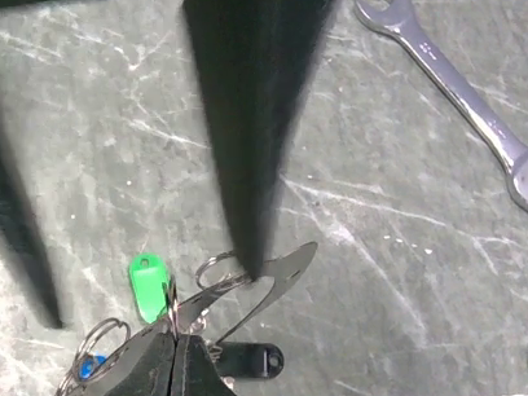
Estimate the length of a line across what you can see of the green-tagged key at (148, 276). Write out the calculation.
Real size ~ 4.3 cm
Endpoints: (143, 253), (159, 316)
Size in pixels = sqrt((159 - 143)**2 + (316 - 253)**2) = 65 px
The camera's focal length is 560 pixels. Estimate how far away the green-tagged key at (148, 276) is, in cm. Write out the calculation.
Depth = focal length * real size / size in pixels = 560 * 4.3 / 65 = 37.0 cm
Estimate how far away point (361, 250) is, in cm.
37.9
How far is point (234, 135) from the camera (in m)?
0.12
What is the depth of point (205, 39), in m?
0.11
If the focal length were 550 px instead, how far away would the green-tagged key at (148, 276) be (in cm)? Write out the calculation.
Depth = focal length * real size / size in pixels = 550 * 4.3 / 65 = 36.4 cm
